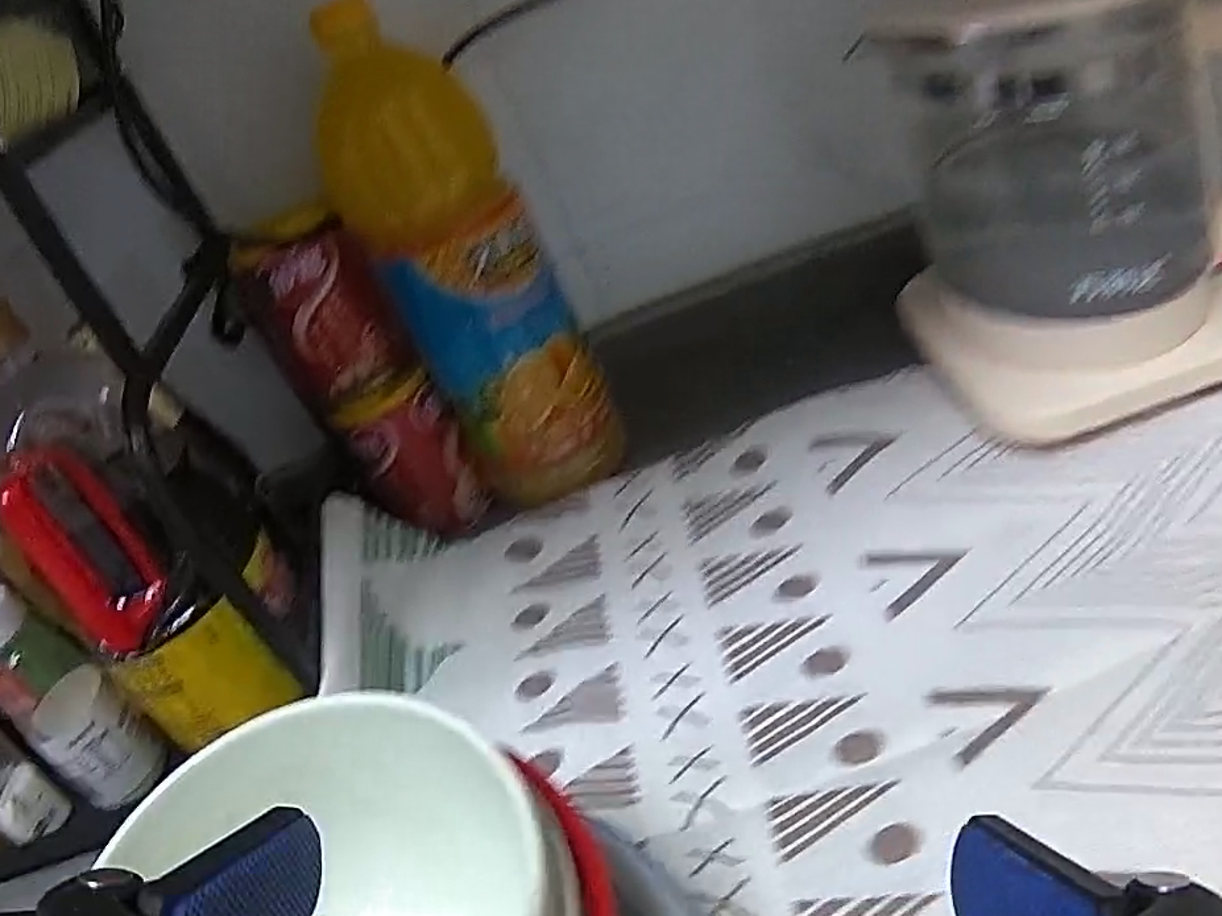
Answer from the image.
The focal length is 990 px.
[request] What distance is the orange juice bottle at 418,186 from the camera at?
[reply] About 41.8 cm.
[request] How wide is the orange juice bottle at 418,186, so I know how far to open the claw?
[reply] About 7.6 cm, judging by the image.
